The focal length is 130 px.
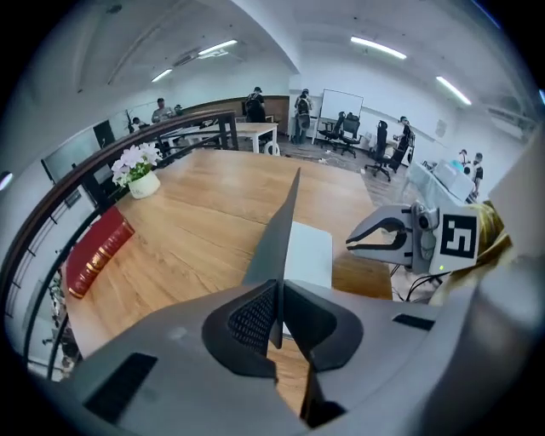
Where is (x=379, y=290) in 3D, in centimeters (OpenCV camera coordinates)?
(21.0, 14.9, 19.6)

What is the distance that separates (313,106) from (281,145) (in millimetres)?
1692

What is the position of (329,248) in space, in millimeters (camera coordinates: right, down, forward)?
(113, 64, 250)

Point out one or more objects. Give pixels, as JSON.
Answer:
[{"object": "dark railing", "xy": [77, 184]}, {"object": "cover", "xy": [285, 226]}, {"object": "flower pot", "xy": [140, 174]}]

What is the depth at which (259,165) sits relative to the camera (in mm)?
540

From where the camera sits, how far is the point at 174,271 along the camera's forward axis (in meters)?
0.208

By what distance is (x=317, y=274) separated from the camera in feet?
0.693

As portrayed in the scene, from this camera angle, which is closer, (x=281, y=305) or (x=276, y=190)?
(x=281, y=305)

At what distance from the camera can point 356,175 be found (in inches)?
21.26

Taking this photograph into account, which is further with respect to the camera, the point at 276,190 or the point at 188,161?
the point at 188,161

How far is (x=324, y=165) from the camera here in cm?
58.3

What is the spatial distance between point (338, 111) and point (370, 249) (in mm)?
4605

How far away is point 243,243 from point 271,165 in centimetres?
40.0

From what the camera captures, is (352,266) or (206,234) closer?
(352,266)

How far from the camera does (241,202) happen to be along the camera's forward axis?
361 mm

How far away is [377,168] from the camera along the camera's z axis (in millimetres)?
2508

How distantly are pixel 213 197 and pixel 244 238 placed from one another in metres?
0.193

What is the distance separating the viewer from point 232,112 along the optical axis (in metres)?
1.051
